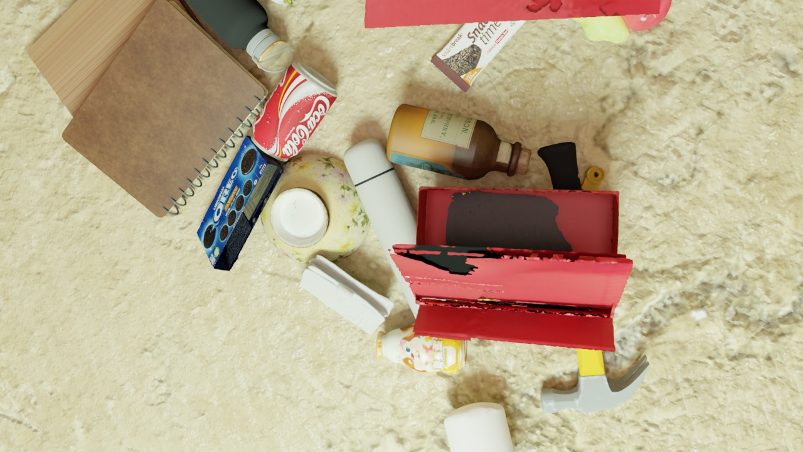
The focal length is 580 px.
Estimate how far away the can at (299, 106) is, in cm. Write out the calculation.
Edges: (319, 73), (266, 154)
Physical size across the view ~ 11.3 cm
Size in pixels = sqrt((319 - 266)**2 + (154 - 73)**2) = 97 px
Depth = focal length * physical size / size in pixels = 580 * 11.3 / 97 = 67.6 cm
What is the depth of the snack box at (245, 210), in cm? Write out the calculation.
Edges: (266, 154), (210, 262)
Physical size across the view ~ 15.0 cm
Size in pixels = sqrt((266 - 210)**2 + (262 - 154)**2) = 122 px
Depth = focal length * physical size / size in pixels = 580 * 15.0 / 122 = 71.3 cm
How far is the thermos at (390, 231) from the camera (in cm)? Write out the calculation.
Edges: (346, 150), (417, 312)
Physical size across the view ~ 21.1 cm
Size in pixels = sqrt((417 - 346)**2 + (312 - 150)**2) = 177 px
Depth = focal length * physical size / size in pixels = 580 * 21.1 / 177 = 69.1 cm
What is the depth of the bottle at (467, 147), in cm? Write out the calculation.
Edges: (389, 130), (529, 162)
Physical size across the view ~ 16.2 cm
Size in pixels = sqrt((529 - 389)**2 + (162 - 130)**2) = 144 px
Depth = focal length * physical size / size in pixels = 580 * 16.2 / 144 = 65.2 cm
